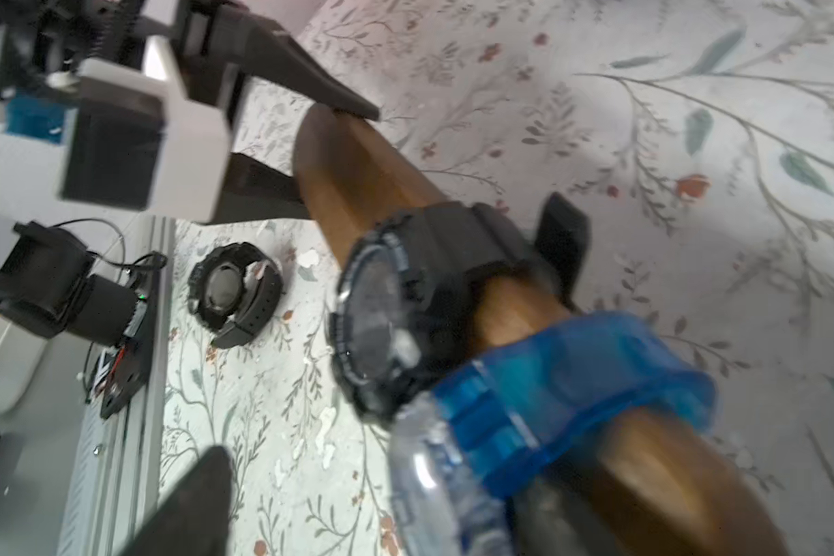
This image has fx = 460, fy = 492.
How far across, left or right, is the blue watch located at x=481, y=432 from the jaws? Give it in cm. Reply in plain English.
The left-right offset of the blue watch located at x=481, y=432 with respect to the end effector is 1.9 cm right.
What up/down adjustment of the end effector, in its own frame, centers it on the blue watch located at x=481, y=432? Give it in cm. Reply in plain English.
The end-effector-frame vertical offset from the gripper line to the blue watch located at x=481, y=432 comes out to 2.0 cm up.
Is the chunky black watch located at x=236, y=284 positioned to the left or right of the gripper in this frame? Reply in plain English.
To reach the chunky black watch located at x=236, y=284, the hand has to go left.
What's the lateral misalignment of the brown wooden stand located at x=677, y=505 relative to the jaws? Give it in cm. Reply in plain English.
Taken left-right from the claw, the brown wooden stand is located 4.9 cm right.
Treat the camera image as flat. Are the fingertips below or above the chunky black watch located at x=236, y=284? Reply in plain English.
In the camera image, the fingertips are below the chunky black watch located at x=236, y=284.
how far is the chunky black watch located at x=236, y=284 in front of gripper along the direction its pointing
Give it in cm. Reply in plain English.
Looking down the gripper's axis, the fingertips are behind the chunky black watch located at x=236, y=284 by 25.6 cm.
